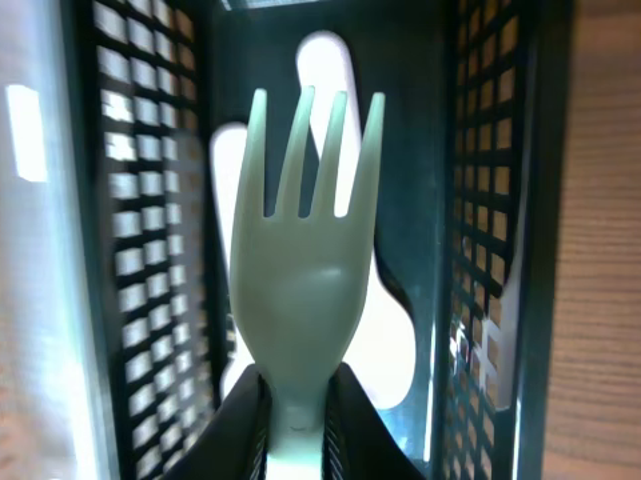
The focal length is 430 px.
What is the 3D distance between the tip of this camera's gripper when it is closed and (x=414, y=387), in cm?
12.4

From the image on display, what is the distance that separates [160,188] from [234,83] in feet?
0.207

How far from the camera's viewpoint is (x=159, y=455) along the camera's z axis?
0.156 m

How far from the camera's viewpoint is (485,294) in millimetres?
135

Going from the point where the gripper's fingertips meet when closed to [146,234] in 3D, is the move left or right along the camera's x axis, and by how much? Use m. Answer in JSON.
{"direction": "left", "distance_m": 0.054}

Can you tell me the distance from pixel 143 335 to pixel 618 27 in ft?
0.687

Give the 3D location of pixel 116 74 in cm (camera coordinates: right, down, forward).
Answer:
(-6.3, -5.1, 12.9)

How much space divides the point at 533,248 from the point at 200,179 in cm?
13.4

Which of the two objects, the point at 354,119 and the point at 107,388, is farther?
the point at 354,119

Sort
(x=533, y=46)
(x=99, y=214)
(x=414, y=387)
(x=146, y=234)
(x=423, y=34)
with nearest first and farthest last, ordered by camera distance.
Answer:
(x=533, y=46) < (x=99, y=214) < (x=146, y=234) < (x=423, y=34) < (x=414, y=387)

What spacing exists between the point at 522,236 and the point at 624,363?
0.129 meters

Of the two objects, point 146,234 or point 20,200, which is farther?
point 20,200

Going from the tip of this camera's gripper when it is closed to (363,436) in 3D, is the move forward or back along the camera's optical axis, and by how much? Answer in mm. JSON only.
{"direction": "back", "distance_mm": 27}

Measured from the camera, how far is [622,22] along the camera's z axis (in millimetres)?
170

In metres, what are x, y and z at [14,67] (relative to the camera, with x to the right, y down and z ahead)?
(-0.152, -0.086, 0.204)

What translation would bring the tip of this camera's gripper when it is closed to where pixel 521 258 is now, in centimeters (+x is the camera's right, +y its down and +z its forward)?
(5.5, -3.0, 1.3)

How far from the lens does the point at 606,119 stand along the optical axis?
0.176 metres

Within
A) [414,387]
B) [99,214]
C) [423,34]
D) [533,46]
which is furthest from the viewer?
[414,387]

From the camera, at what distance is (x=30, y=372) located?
233mm

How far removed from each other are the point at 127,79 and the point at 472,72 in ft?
0.375

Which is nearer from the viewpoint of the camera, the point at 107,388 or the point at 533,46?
the point at 533,46

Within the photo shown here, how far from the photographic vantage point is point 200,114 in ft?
0.601

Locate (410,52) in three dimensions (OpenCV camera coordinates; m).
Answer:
(0.036, -0.076, 0.178)

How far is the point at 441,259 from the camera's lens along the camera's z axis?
7.52 inches

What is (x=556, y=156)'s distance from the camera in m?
0.102

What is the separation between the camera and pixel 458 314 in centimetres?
16.7

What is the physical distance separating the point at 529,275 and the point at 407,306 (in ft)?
0.308
